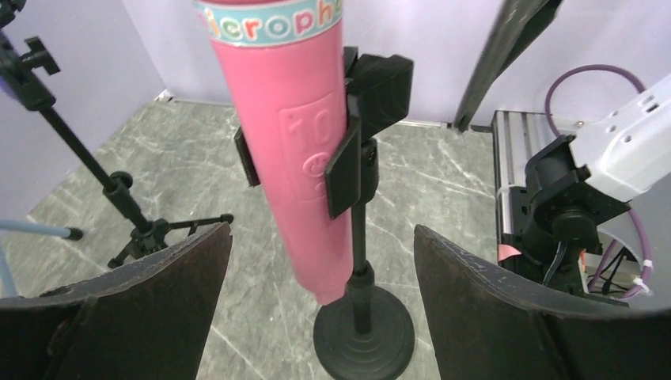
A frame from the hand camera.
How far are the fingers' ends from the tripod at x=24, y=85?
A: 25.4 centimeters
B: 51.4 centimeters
A
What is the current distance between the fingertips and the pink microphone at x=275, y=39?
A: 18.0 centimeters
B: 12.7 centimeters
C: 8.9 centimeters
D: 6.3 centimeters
C
